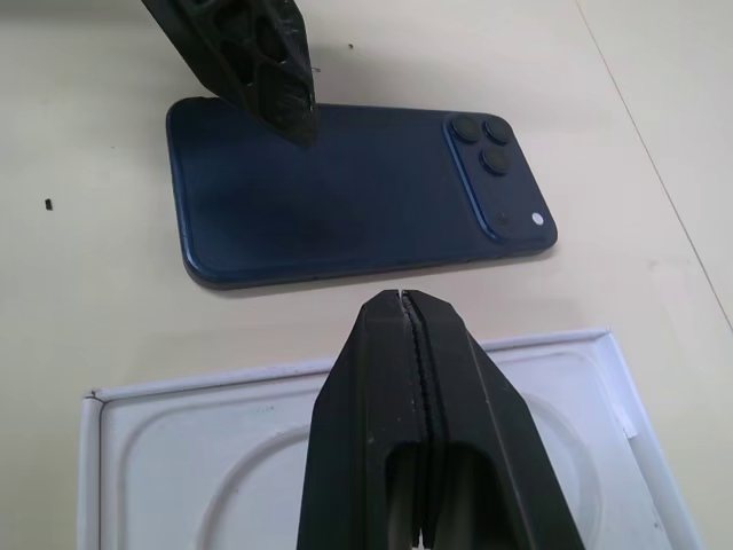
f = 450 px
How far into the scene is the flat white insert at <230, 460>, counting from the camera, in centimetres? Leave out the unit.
12.5

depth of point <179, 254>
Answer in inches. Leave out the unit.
5.9

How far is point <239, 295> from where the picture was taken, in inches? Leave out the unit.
5.9

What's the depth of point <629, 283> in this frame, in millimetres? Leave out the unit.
213

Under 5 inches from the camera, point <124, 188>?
nope

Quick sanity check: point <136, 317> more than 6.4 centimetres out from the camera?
yep

